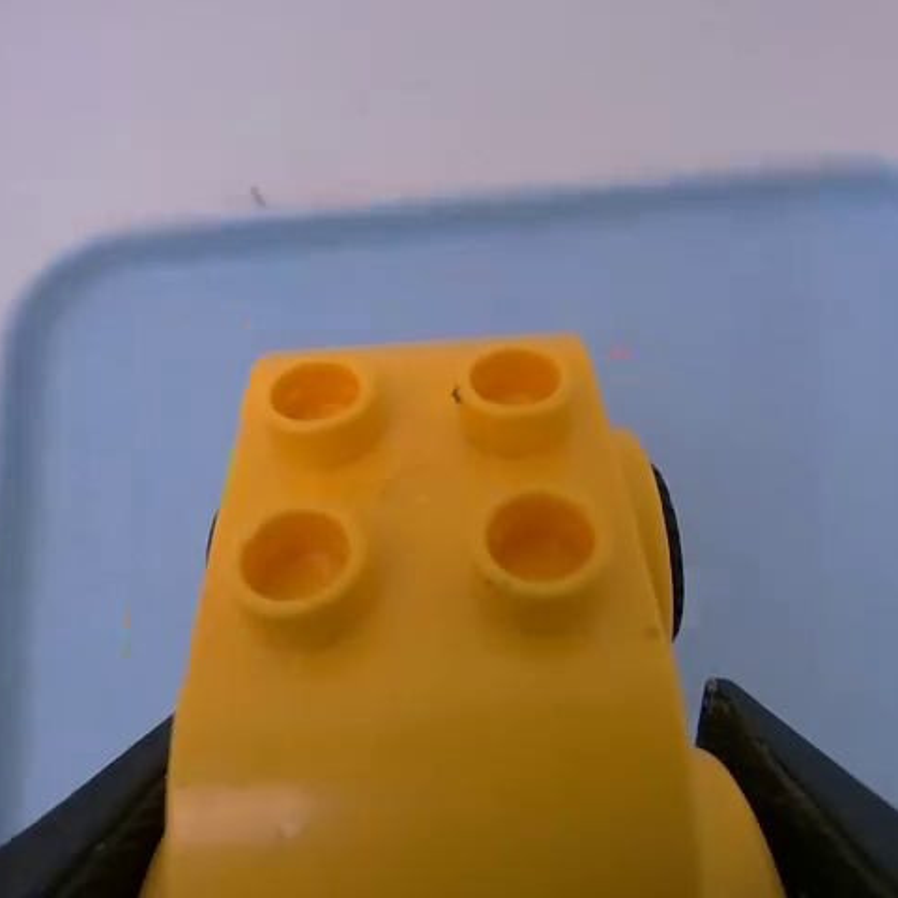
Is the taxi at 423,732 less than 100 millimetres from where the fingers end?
yes

